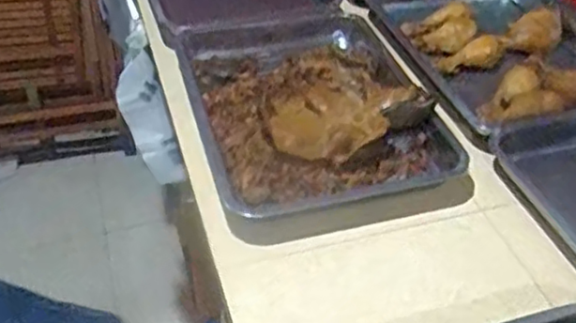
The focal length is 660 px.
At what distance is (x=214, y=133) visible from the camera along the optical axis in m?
0.82

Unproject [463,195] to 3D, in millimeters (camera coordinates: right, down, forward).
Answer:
(200, 39, 761)

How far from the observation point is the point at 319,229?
715 mm

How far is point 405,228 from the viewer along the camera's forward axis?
0.72 metres

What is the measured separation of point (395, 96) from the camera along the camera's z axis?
0.83 m

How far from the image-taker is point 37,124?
2119mm

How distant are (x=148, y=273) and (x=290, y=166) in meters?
1.29

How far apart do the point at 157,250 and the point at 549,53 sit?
134.4cm

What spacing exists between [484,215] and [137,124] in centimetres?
63.6

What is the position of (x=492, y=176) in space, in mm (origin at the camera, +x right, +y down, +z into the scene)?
(241, 18, 789)

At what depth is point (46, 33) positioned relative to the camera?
1.96m

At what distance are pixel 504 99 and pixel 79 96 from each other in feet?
5.07

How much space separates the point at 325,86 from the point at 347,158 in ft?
0.45

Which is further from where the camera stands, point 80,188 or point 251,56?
point 80,188

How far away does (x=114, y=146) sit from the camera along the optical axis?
217.3 cm

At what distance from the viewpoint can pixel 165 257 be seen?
196.2 cm

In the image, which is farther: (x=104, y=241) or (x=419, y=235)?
(x=104, y=241)

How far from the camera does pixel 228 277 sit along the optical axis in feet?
2.20

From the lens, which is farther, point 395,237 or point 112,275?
point 112,275

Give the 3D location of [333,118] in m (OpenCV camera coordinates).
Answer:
(0.056, -0.052, 0.813)

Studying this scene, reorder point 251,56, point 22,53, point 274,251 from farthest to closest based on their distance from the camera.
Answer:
point 22,53 → point 251,56 → point 274,251

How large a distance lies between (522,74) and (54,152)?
1684 mm

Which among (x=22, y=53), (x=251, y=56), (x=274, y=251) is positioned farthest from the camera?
(x=22, y=53)
